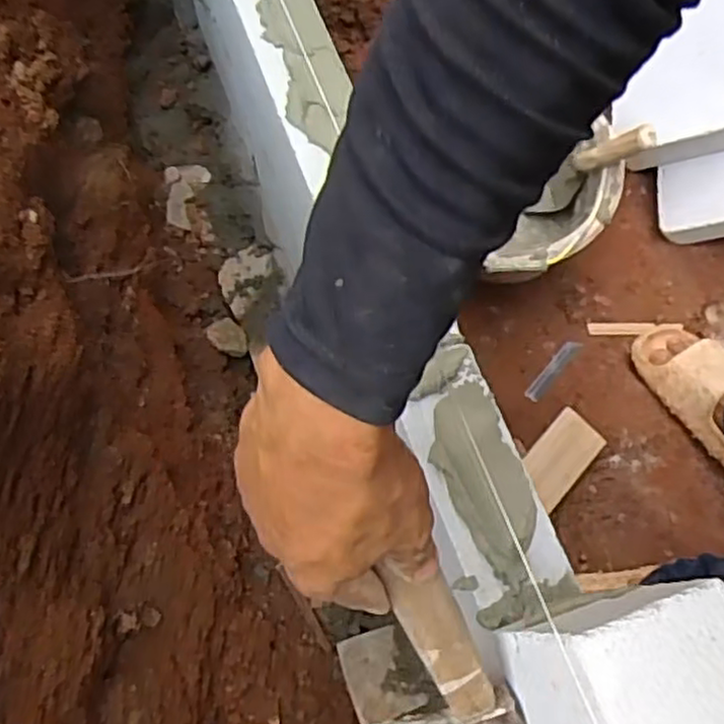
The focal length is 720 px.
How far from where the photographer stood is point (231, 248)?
1.106m

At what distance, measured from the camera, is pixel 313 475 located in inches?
10.96

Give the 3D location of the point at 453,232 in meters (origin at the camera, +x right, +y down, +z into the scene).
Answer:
(0.030, -0.043, 0.238)

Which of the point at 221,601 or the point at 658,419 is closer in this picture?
the point at 221,601

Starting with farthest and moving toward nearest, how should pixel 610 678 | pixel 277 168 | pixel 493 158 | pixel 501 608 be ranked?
pixel 277 168 → pixel 501 608 → pixel 610 678 → pixel 493 158

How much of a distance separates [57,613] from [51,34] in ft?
1.810

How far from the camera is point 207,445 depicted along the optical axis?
0.858m

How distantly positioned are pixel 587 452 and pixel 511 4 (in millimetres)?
922

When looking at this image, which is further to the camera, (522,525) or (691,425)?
(691,425)

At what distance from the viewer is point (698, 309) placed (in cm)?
114.4

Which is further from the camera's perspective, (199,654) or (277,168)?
(277,168)

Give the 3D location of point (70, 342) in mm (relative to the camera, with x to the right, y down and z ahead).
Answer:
(-224, -15, 550)

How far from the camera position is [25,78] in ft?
2.148

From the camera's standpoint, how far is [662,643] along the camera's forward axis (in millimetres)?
305

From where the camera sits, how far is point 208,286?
1.097 metres

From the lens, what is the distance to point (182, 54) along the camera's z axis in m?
1.195

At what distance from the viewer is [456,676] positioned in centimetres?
42.9

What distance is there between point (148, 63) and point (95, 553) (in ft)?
2.917

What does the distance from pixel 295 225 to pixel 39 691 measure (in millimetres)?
590

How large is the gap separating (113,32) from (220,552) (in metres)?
0.784

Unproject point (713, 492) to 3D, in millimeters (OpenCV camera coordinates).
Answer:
(525, 195, 1072)

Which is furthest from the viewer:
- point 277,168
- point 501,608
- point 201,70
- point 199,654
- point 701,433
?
point 201,70

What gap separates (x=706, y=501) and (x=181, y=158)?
38.18 inches
